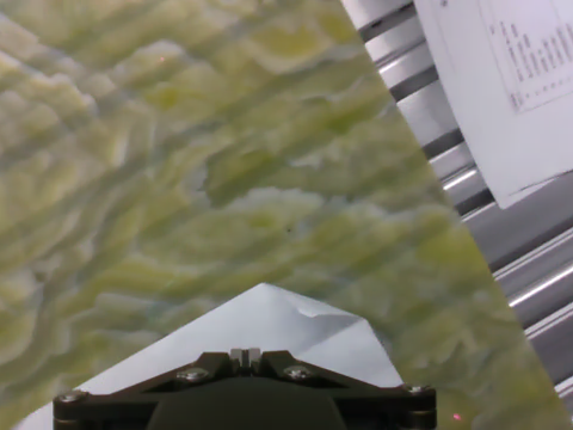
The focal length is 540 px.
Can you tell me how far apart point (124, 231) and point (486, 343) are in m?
0.221

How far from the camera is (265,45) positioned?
0.313 meters

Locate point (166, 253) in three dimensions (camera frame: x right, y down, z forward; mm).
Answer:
(-70, 23, 311)

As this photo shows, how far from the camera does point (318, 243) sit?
1.040 feet

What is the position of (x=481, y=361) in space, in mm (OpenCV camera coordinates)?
(114, 85, 324)

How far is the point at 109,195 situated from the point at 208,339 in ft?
0.334

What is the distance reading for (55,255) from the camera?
0.307 meters

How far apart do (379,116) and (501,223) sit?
0.096m

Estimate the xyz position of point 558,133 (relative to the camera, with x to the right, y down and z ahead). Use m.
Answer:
(0.158, -0.048, 0.325)

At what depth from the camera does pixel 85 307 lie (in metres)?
0.308

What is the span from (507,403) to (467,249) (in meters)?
0.093

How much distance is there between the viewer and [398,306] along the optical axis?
321 millimetres

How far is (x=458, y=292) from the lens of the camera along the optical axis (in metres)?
0.323

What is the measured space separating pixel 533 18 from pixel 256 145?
0.177 m

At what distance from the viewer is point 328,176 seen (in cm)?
31.7

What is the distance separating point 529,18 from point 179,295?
0.851 ft

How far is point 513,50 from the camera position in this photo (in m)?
0.322

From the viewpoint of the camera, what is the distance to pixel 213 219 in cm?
31.3
